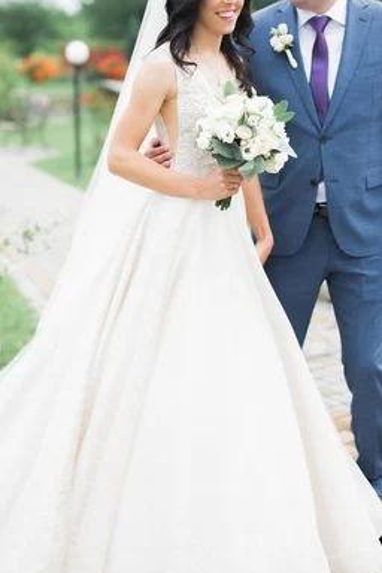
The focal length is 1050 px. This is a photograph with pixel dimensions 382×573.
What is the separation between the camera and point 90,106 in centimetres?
2190

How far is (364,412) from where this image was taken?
154 inches

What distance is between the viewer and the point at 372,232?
3826 millimetres

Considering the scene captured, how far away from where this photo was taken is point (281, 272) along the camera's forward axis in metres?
3.93

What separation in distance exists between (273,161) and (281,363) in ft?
2.18

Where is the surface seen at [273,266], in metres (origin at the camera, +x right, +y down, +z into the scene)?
(0.31, -0.08, 3.95)

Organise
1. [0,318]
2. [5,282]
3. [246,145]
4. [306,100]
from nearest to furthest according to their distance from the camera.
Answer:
[246,145]
[306,100]
[0,318]
[5,282]

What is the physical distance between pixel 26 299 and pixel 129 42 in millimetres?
21398

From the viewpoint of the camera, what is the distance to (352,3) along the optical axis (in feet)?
12.5

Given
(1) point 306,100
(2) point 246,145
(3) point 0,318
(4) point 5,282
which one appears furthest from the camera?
(4) point 5,282

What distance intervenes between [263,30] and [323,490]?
166 centimetres

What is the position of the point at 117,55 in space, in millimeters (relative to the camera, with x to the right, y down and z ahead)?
(-1909, -5944, 26909)

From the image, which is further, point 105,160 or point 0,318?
point 0,318

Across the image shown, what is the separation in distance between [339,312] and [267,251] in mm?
420

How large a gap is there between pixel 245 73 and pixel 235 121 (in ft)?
1.64

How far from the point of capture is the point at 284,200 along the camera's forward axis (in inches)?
151

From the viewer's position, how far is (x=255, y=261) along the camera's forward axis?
3484 mm

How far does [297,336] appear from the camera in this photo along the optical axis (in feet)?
13.2

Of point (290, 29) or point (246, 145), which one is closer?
point (246, 145)

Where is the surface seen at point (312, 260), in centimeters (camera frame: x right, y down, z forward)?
(45, -10, 387)

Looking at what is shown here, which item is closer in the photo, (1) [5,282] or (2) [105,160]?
(2) [105,160]

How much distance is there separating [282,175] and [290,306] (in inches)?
19.4

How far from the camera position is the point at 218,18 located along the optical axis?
3.34 m
